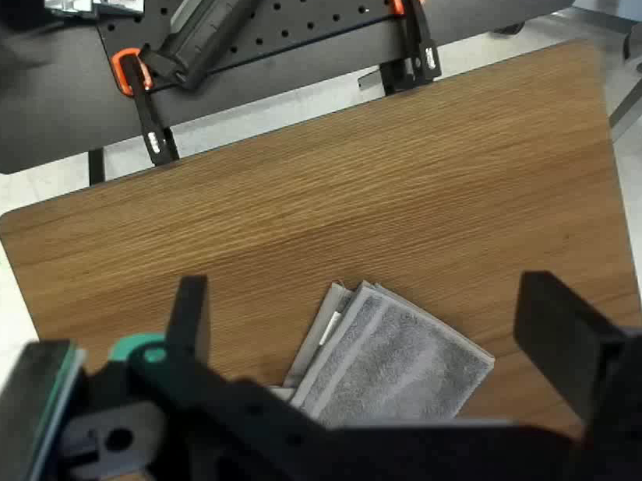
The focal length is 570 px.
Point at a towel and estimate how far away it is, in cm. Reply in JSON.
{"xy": [395, 352], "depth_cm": 61.6}
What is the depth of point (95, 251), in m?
0.582
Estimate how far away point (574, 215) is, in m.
0.614
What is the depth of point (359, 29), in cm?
56.8
